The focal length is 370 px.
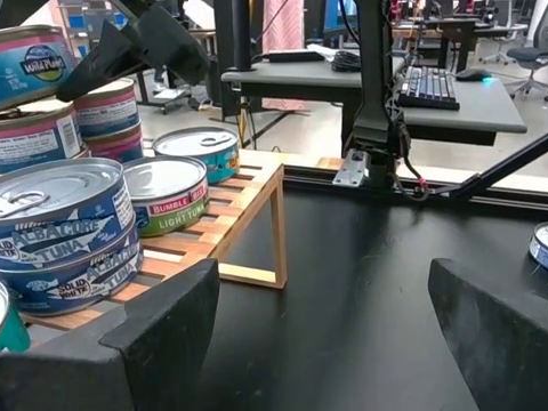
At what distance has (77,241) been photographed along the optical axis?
20.3 cm

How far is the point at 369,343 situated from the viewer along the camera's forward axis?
390 mm

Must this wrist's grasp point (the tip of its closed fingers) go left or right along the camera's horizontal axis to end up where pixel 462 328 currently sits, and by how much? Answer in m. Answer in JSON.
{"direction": "right", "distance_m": 0.030}

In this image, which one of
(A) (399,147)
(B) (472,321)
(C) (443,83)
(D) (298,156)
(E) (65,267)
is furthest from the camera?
(C) (443,83)

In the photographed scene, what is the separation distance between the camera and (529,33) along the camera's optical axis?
14.396 feet

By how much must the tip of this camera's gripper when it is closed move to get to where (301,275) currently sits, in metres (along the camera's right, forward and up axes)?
(0.022, 0.385, -0.074)

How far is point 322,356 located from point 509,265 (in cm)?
30.0

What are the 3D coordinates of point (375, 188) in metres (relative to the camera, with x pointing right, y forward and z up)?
(0.185, 0.668, 0.030)

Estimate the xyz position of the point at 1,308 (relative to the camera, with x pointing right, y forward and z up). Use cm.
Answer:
(-12.6, 17.6, -4.8)

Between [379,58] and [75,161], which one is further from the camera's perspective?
[379,58]

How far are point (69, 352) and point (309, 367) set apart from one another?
0.349m

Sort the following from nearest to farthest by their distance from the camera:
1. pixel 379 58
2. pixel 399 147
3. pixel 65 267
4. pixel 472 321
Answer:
pixel 472 321, pixel 65 267, pixel 379 58, pixel 399 147

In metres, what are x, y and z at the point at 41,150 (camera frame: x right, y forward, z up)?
(-0.181, 0.295, 0.043)

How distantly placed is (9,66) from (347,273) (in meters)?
0.410

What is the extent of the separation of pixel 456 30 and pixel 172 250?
12.157 ft

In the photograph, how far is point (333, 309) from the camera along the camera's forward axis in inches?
17.22

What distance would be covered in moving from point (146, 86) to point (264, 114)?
1.609m

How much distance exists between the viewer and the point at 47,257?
0.650 feet

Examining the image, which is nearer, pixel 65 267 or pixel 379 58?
pixel 65 267

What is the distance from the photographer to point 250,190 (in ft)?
1.148

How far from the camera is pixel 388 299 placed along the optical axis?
17.49 inches

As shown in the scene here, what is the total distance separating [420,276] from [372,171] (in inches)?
9.76

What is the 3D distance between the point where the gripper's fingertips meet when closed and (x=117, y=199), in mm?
156

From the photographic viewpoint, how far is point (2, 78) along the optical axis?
27.9cm

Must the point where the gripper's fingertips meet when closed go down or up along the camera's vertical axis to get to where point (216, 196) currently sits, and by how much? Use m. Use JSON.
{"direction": "up", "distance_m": 0.028}

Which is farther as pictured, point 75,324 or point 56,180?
point 56,180

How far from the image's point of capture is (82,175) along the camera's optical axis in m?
0.238
